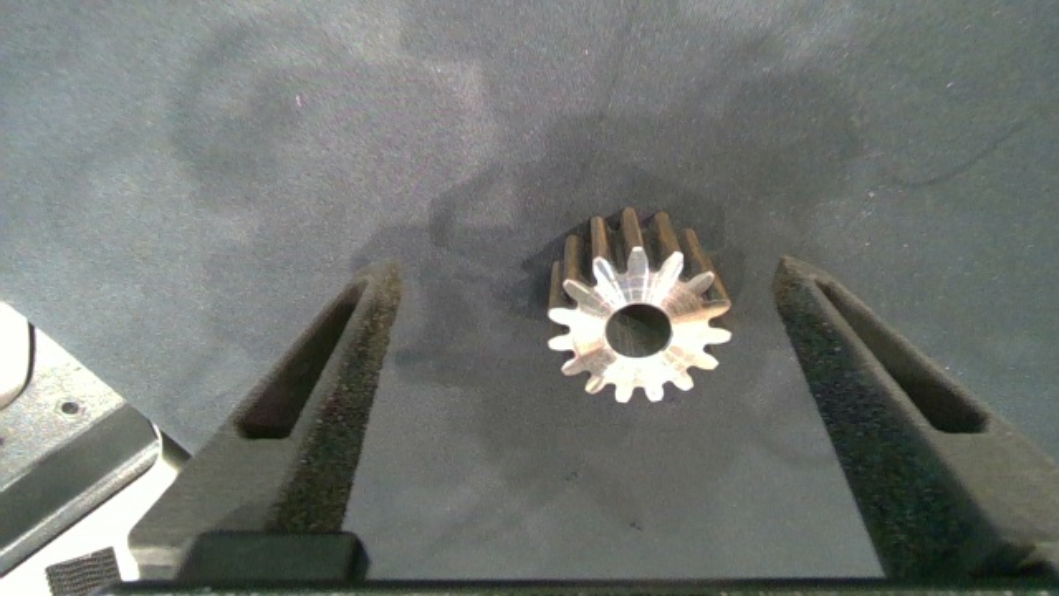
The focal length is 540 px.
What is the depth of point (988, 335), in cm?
14.7
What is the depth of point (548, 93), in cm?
12.4
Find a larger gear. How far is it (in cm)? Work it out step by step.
Position in the image: (637, 315)
Opposite edges: (550, 305), (730, 305)
Size in pixels = 730 - 550 = 180 px
Real size ≈ 4.0 cm
Depth = focal length · real size / size in pixels = 540 · 4.0 / 180 = 12.0 cm
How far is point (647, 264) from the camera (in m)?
0.115
